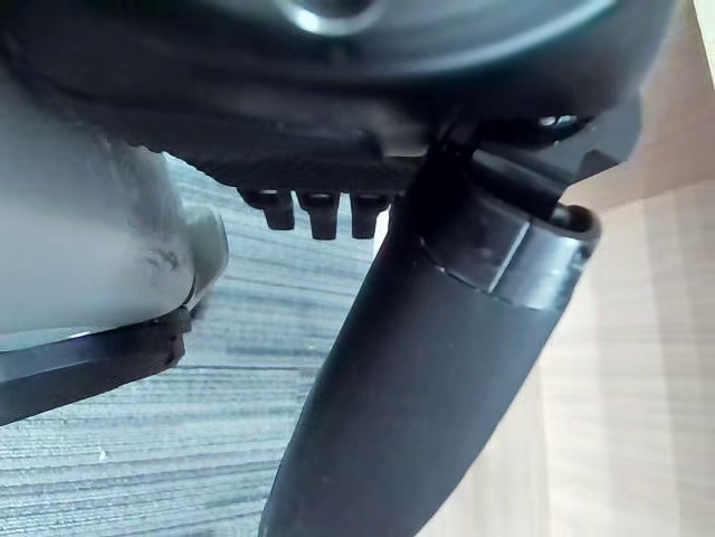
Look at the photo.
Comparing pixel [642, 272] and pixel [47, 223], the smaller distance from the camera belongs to pixel [47, 223].
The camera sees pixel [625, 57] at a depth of 4.1 cm.
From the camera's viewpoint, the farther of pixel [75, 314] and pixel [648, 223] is pixel [648, 223].
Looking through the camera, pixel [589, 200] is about 57.5 cm away.
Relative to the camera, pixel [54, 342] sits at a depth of 8.5 cm.
